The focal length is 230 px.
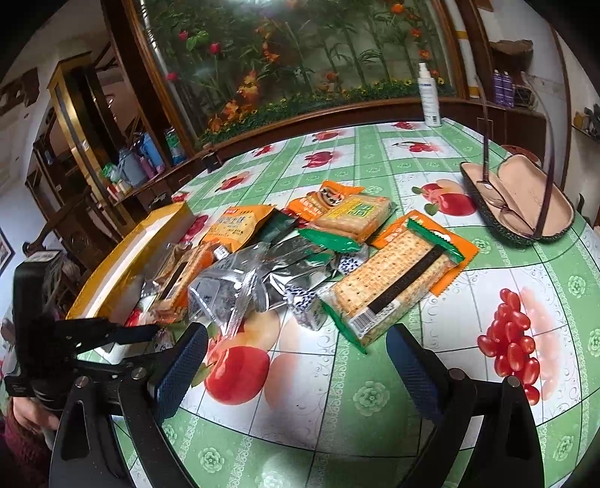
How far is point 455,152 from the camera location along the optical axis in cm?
30.9

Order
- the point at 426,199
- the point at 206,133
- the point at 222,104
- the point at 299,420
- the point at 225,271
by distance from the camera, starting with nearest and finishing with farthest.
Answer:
the point at 299,420 → the point at 225,271 → the point at 426,199 → the point at 222,104 → the point at 206,133

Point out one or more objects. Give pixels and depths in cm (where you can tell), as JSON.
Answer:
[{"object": "white spray bottle", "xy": [429, 98], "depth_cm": 39.0}, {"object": "open glasses case", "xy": [525, 203]}]

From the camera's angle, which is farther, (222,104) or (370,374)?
(222,104)

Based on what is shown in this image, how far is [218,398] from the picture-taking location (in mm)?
145

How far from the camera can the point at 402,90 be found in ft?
3.08

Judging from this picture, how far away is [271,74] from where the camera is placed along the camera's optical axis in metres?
1.01

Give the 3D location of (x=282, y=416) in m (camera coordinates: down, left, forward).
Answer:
(0.103, 0.009, 0.125)

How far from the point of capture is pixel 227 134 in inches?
51.14

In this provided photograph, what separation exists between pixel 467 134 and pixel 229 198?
518 mm

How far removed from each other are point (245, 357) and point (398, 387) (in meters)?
0.12

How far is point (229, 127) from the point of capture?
4.147ft

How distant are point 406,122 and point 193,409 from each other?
0.73m

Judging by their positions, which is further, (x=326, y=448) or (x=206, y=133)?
(x=206, y=133)

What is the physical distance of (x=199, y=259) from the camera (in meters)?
0.25

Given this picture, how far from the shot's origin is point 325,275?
0.19 meters

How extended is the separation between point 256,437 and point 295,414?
3.2cm

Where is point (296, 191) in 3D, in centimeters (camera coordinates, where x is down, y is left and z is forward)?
(-10.5, 0.0, 35.0)
